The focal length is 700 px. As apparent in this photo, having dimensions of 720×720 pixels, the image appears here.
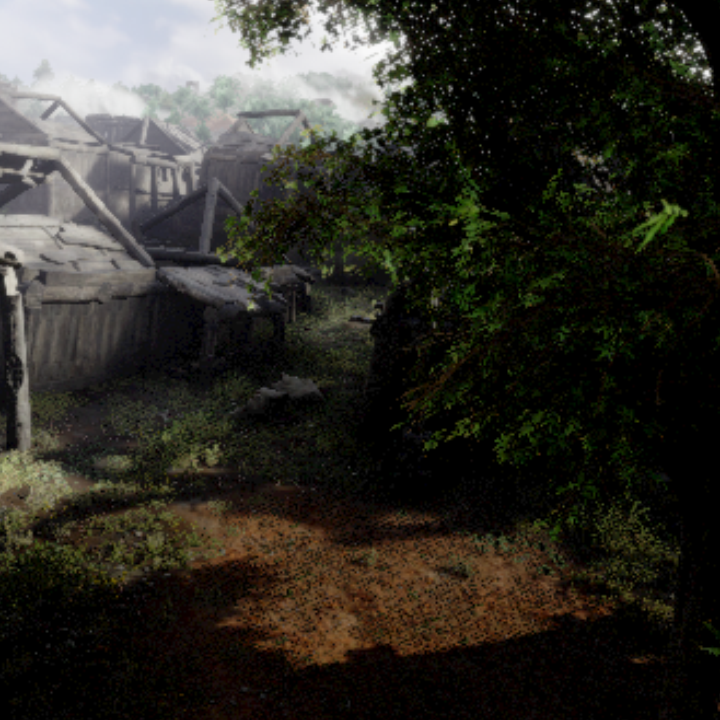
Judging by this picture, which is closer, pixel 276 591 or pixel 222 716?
pixel 222 716

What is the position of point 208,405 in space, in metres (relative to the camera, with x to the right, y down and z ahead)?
(-3.82, 1.11, 17.78)

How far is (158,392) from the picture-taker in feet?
65.3

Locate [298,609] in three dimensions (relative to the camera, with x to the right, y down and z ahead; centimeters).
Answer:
(-92, 362, 1079)

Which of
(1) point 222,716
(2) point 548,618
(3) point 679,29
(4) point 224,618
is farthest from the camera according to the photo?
(2) point 548,618

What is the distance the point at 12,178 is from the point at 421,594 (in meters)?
17.1

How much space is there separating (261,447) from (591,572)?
7.75m

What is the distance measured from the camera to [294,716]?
874cm

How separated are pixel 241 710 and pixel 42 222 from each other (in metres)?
15.2

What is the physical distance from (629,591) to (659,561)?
1.22 meters

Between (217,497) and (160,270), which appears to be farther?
(160,270)

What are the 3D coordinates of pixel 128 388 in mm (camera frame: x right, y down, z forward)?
(-6616, 760, 19953)

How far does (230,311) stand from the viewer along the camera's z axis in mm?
21822

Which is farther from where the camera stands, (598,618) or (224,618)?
(598,618)

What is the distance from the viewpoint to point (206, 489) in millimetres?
14343

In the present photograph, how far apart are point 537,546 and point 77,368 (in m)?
12.9

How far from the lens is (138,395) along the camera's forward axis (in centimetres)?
1953

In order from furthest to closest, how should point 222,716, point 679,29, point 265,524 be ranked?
1. point 265,524
2. point 222,716
3. point 679,29

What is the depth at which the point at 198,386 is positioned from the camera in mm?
20822

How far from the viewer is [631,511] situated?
1354 centimetres

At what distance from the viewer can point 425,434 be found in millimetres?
15100

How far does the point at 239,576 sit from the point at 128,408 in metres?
7.98

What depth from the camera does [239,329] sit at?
2697cm
